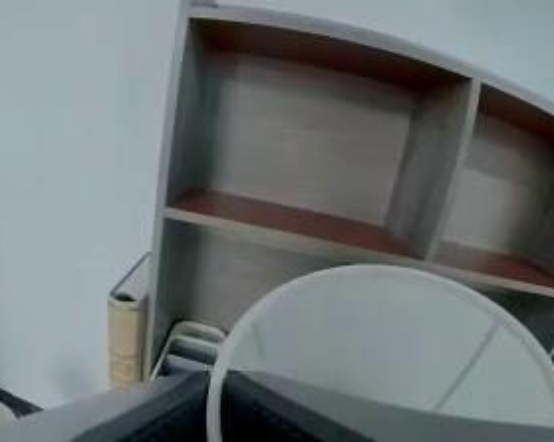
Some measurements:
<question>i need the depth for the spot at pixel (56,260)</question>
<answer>about 46.7 cm</answer>
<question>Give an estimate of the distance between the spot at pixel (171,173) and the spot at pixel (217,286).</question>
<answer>about 24.0 cm</answer>
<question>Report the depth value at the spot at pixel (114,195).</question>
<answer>about 44.0 cm</answer>
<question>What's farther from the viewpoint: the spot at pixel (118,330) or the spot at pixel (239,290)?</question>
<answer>the spot at pixel (239,290)</answer>
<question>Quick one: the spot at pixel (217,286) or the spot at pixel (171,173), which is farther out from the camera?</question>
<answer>the spot at pixel (217,286)</answer>
